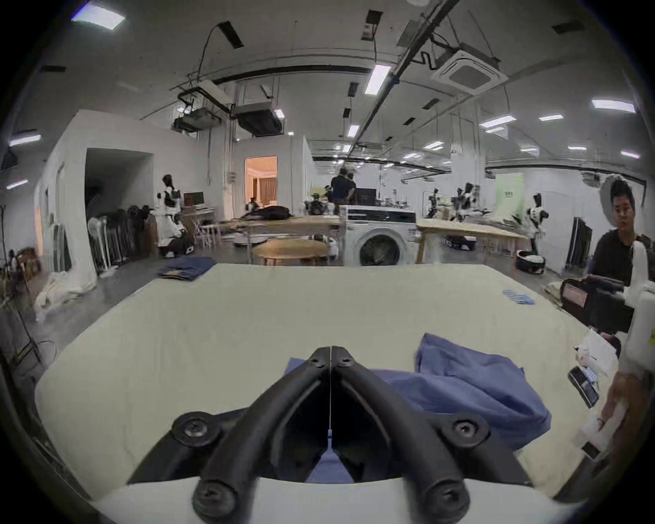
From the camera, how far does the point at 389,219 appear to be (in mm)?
1431

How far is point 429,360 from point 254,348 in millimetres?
406

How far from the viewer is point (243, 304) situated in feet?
1.976

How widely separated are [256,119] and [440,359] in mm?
5905

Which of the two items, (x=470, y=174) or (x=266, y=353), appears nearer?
(x=266, y=353)

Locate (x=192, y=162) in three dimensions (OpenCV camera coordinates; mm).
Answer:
(-3940, -2928, 4282)

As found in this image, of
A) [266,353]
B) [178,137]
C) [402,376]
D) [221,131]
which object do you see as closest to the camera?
[402,376]

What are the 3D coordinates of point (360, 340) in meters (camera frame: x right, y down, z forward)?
(0.081, 0.197, 0.459)

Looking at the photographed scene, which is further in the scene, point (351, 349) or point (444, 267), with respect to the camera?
point (444, 267)

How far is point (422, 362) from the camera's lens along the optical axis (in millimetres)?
359

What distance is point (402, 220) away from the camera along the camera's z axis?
1.439 meters

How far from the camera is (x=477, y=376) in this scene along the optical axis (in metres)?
0.297

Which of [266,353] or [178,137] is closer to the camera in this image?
[266,353]

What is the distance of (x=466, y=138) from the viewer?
4553mm

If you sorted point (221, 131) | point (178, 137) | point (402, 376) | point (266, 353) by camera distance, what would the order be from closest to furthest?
point (402, 376)
point (266, 353)
point (178, 137)
point (221, 131)

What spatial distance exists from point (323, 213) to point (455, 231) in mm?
1829

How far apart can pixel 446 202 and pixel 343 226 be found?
19.826 feet

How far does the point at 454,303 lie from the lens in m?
0.616

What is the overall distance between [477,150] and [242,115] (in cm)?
736.1

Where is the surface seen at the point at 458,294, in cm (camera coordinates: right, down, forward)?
(53.8, 13.4, 67.8)

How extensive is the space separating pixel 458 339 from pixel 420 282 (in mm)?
402

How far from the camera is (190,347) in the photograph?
0.373m

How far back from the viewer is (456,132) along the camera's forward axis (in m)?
4.706
